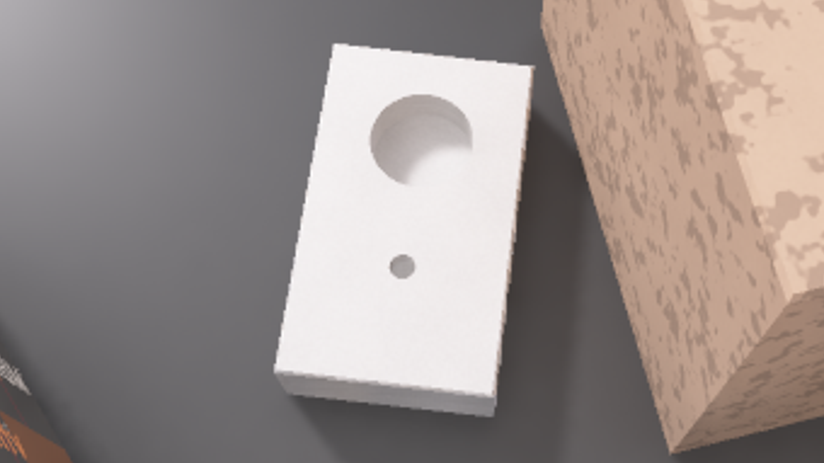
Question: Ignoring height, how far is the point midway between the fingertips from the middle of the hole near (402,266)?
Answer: 3.0 in.

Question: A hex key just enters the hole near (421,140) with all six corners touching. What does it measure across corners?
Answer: 0.8 in.

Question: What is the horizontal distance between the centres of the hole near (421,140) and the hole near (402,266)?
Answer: 1.0 in.

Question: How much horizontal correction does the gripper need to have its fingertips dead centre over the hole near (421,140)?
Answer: 3.9 in.

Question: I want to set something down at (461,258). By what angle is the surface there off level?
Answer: 0°.

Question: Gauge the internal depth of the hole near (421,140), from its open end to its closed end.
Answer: 0.3 in.

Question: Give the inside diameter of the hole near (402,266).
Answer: 0.2 in.

